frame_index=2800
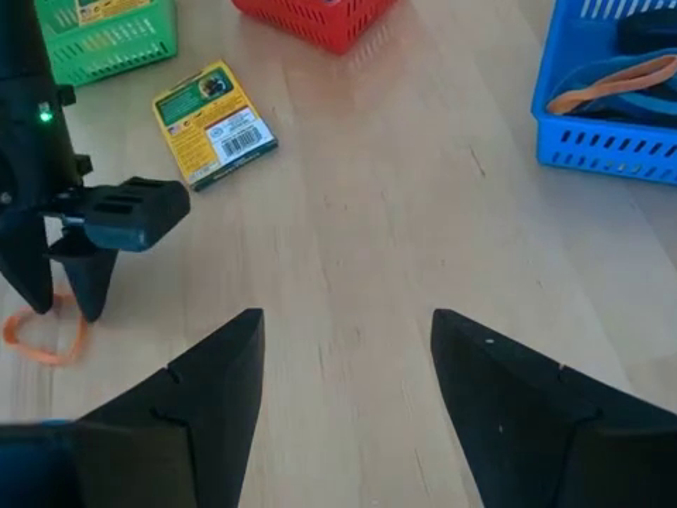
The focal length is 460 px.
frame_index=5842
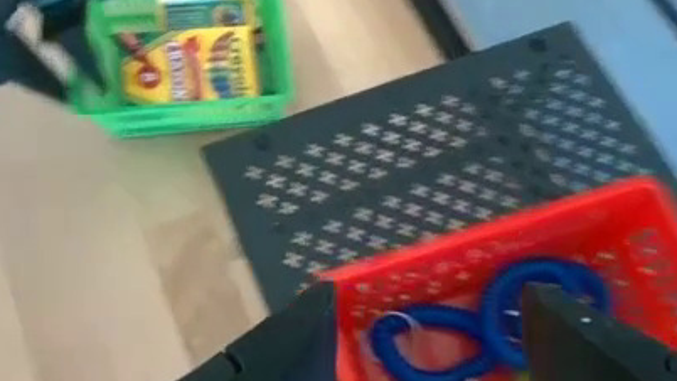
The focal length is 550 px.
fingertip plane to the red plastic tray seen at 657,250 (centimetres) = 11.9
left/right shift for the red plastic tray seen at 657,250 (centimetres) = 10.7 to the right
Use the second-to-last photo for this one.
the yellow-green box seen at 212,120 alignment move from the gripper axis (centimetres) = 8.8 to the left, 2.6 up
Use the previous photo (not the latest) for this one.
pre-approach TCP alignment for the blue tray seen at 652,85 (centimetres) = 18.9 to the right, 5.3 up
